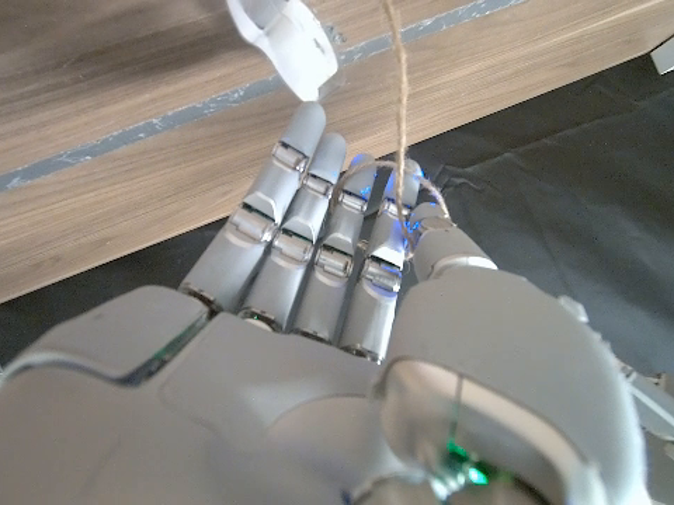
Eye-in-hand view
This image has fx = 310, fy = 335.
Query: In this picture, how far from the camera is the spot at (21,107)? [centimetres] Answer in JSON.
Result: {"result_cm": 18.5}
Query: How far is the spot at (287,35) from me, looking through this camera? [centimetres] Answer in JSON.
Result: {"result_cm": 17.1}
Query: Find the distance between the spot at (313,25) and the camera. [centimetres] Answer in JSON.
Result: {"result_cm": 19.7}
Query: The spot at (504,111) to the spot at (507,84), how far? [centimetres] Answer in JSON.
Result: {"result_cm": 11.7}
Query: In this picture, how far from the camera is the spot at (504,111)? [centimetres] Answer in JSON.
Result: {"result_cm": 58.0}
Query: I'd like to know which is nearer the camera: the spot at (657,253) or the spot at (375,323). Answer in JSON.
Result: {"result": "spot at (375,323)"}
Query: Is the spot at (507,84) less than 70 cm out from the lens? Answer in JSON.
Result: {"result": true}
